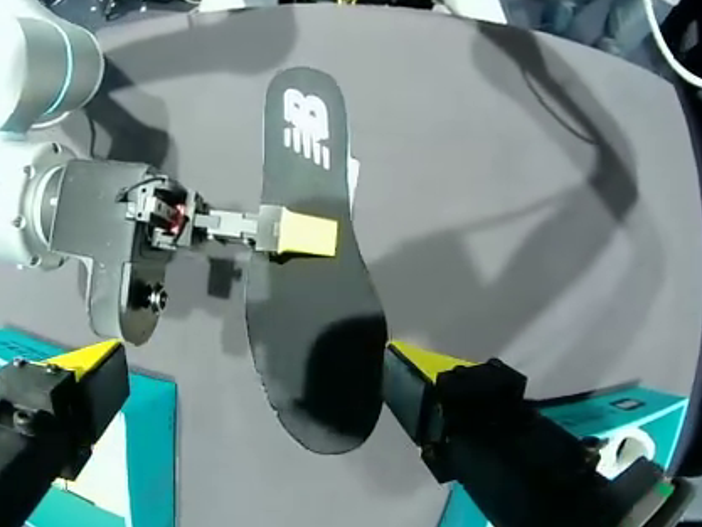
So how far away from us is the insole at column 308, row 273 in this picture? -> about 22.0 centimetres
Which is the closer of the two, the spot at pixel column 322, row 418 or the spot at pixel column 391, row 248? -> the spot at pixel column 322, row 418
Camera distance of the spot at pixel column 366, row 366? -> about 22.3 centimetres
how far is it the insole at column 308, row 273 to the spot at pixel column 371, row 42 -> about 43.2 centimetres
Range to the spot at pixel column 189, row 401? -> about 43.0 centimetres
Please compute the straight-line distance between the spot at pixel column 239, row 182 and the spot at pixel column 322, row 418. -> about 34.5 centimetres
